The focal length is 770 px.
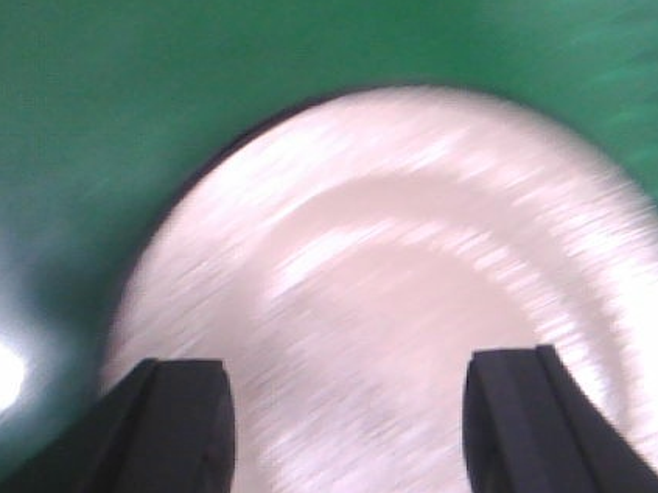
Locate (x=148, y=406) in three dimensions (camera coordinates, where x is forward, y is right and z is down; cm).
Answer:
(10.0, -2.3, 2.0)

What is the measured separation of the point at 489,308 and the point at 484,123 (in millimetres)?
69

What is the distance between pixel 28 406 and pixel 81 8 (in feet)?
0.456

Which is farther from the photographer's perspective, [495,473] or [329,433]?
[329,433]

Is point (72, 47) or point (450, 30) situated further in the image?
point (450, 30)

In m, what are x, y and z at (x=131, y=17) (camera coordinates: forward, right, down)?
(0.280, -0.072, -0.084)

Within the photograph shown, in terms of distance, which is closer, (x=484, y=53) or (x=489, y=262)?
(x=489, y=262)

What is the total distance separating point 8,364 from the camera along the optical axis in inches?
10.13

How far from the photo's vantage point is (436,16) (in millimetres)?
317

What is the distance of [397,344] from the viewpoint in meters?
0.273

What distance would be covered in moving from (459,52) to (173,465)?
0.263 m

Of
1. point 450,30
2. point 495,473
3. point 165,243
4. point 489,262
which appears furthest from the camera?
point 450,30

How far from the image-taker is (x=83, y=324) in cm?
26.4

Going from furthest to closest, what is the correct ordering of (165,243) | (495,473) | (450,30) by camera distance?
(450,30), (165,243), (495,473)

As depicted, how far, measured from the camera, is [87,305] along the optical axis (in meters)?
0.265

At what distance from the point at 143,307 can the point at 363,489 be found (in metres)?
0.096

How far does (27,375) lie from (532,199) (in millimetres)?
188

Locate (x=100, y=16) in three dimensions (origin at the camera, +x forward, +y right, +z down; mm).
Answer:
(277, -83, -83)

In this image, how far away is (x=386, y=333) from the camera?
272 mm

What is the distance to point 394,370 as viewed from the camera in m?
0.273

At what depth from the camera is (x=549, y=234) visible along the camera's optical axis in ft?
0.951

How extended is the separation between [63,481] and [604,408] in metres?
0.244

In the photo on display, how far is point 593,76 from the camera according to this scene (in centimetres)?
33.9
